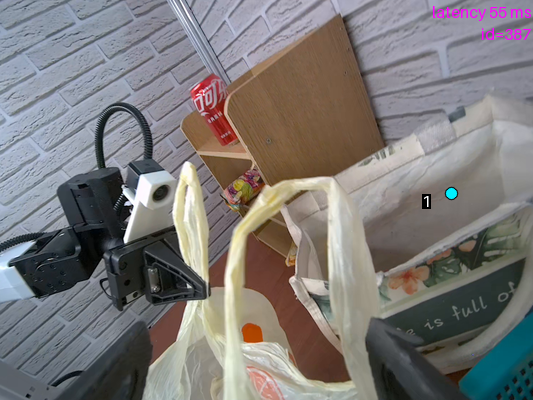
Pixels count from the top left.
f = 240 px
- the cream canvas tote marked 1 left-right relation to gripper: right
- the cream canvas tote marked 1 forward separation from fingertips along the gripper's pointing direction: 23.8 cm
